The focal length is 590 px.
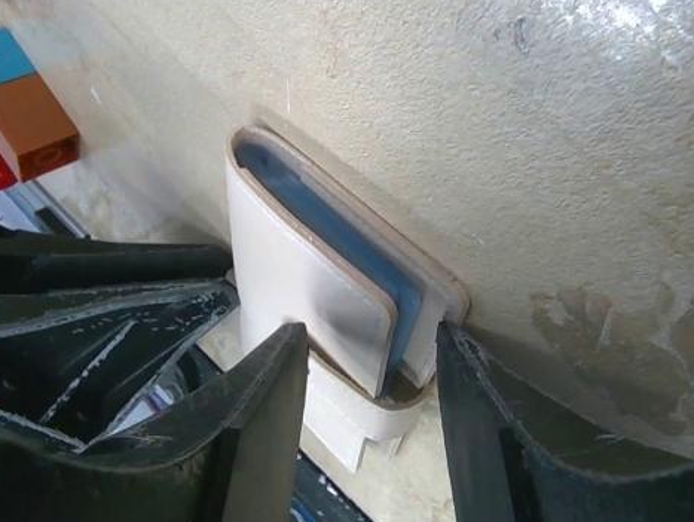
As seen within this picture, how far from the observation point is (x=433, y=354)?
0.153 m

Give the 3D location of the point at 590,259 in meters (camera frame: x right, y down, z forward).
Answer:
(0.045, 0.000, 0.107)

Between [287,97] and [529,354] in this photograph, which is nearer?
[529,354]

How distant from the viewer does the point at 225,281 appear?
0.728 ft

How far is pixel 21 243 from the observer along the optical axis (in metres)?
0.209

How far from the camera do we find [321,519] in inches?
12.43

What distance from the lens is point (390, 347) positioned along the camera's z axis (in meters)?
0.151

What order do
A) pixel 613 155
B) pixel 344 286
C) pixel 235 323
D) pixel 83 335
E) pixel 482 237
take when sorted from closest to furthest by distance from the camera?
1. pixel 613 155
2. pixel 482 237
3. pixel 344 286
4. pixel 83 335
5. pixel 235 323

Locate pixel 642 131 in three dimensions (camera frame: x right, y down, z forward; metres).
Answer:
(0.046, -0.020, 0.088)

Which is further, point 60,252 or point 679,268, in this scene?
point 60,252

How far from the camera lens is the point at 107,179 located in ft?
1.011

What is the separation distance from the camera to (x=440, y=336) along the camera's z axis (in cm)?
13.3

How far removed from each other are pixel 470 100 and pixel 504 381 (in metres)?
0.052

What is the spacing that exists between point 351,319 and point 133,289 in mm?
93

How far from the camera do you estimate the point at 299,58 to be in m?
0.142

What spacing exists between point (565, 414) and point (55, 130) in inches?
11.48

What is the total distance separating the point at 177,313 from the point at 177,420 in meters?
0.133

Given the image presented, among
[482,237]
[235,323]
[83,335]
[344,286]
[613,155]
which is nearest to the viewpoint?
[613,155]

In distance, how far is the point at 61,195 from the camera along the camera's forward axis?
40.4cm

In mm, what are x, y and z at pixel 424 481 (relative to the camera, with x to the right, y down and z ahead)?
(28, 79, 208)

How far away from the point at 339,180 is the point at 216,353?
19.4 centimetres

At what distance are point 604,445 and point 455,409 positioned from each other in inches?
1.60
